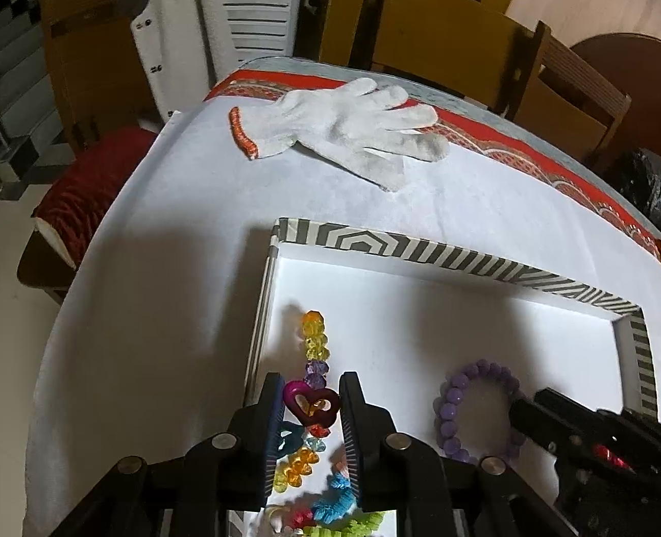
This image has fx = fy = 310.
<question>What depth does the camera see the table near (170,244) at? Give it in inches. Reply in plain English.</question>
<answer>In camera coordinates, the table near (170,244) has a depth of 6.7 inches.</answer>
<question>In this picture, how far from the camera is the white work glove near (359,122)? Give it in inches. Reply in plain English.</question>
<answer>The depth of the white work glove near (359,122) is 9.8 inches.</answer>
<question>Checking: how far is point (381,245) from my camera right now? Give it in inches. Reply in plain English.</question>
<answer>From where the picture was taken, point (381,245) is about 6.3 inches away.</answer>
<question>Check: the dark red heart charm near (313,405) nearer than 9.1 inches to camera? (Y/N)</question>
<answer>Y.</answer>
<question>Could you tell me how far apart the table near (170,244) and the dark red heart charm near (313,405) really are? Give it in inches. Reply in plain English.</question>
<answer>The Euclidean distance from the table near (170,244) to the dark red heart charm near (313,405) measures 4.9 inches.</answer>
